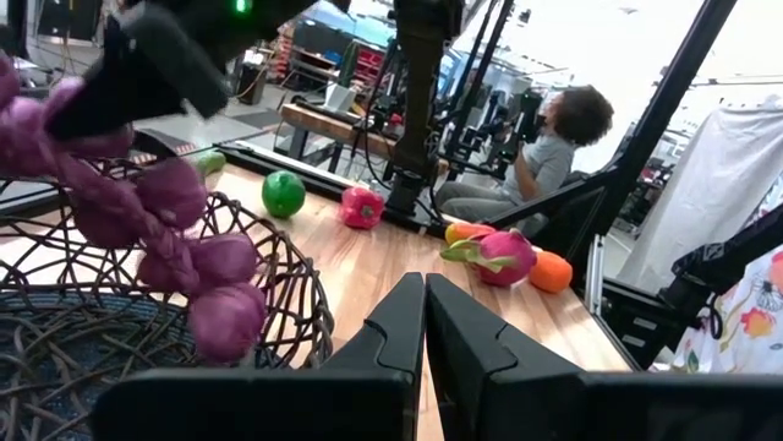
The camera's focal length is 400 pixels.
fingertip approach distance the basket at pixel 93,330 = 147 mm
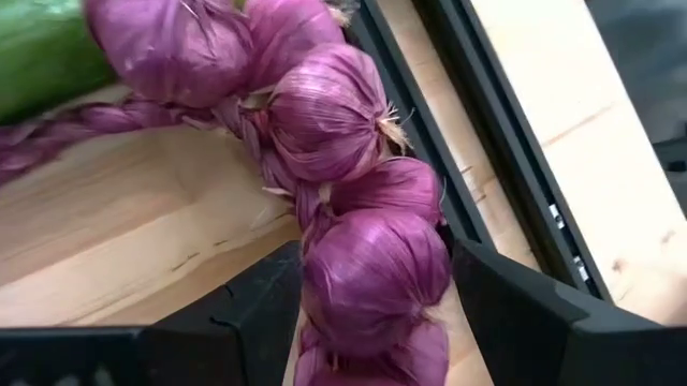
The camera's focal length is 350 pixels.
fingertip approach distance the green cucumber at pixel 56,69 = 36 mm
